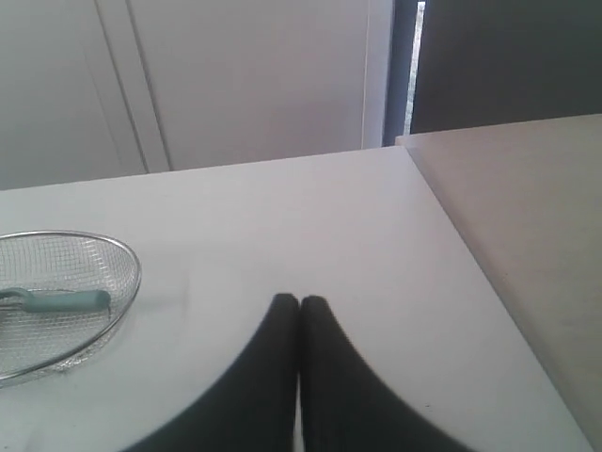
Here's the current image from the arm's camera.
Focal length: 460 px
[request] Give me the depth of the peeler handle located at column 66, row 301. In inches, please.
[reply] 22.4 inches, roughly.
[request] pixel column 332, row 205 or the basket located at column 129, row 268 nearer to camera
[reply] the basket located at column 129, row 268
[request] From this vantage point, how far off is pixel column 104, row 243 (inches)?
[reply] It's roughly 23.5 inches from the lens.
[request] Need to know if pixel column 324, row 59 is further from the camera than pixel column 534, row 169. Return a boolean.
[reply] true
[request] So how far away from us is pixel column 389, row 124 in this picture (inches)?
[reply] Pixel column 389, row 124 sits about 42.9 inches away.
